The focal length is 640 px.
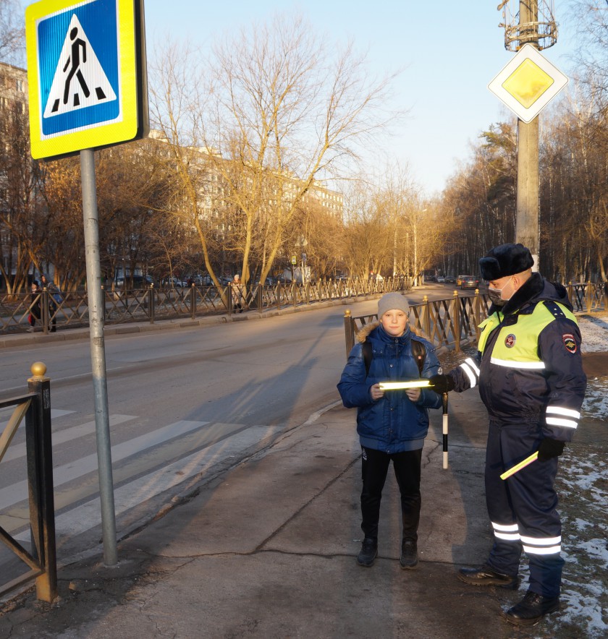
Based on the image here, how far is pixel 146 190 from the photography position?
2989 centimetres

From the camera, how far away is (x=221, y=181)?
28344 mm

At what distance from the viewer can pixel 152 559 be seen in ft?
11.9

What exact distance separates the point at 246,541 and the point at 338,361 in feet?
29.6

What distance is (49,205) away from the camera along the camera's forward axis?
26891 mm

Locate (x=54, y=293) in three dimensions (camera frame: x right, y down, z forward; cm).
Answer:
(-725, -77, 1850)

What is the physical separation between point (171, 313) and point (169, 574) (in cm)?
2109

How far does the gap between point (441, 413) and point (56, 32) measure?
592 centimetres

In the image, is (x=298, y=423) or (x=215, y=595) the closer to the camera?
(x=215, y=595)

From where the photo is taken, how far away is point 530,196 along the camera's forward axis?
21.9 feet

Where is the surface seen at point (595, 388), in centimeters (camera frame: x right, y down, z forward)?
(404, 96, 881)

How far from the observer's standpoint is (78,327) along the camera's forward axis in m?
19.9

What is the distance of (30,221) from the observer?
27.2 meters

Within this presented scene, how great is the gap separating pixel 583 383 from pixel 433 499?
6.47 ft

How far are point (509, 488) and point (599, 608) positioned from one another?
0.66 metres

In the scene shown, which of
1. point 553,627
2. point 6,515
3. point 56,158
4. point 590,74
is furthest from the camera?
point 590,74

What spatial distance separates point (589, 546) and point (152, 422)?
17.0 feet

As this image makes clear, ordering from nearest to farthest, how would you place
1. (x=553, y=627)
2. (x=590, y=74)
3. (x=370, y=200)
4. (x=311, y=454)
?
(x=553, y=627)
(x=311, y=454)
(x=590, y=74)
(x=370, y=200)

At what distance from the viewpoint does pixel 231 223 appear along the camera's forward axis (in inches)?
1209

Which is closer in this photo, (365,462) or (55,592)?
(55,592)

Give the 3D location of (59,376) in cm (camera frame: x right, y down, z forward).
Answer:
(-412, 96, 1073)

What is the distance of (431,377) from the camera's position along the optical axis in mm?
3535
